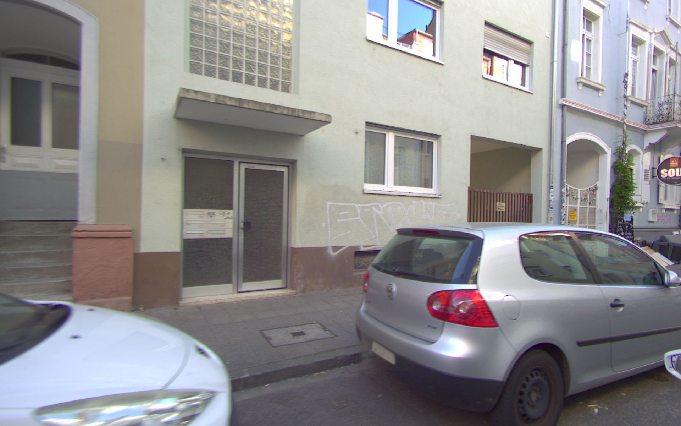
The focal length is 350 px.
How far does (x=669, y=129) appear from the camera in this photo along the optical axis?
12243 millimetres

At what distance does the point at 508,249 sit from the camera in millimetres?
2617

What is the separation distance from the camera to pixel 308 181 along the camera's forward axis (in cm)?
599

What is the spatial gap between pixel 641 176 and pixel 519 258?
13812mm

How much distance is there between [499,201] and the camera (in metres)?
8.98

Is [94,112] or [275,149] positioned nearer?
[94,112]

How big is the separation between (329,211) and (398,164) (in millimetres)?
2109

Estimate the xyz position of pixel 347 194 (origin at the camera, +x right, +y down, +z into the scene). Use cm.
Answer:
(8, -38, 641)

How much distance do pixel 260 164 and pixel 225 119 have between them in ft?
2.93

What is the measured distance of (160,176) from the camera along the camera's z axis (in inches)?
191

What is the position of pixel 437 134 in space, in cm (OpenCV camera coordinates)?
(205, -168, 758)

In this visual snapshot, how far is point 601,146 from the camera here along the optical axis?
11120 mm

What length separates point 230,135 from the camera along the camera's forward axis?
5359 millimetres

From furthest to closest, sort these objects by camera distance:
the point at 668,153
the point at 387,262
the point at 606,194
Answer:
1. the point at 668,153
2. the point at 606,194
3. the point at 387,262

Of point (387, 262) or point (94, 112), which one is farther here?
point (94, 112)

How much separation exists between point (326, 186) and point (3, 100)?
16.0 ft

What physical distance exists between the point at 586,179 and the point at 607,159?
2.66 ft

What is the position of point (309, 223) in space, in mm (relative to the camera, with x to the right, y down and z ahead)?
(-588, 134, 6015)

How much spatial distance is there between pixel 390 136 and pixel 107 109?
4.75 meters

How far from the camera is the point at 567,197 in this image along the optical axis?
12264 mm

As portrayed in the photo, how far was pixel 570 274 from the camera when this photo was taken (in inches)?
114

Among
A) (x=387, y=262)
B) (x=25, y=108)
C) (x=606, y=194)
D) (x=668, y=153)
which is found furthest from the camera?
(x=668, y=153)

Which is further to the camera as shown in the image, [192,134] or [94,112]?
[192,134]
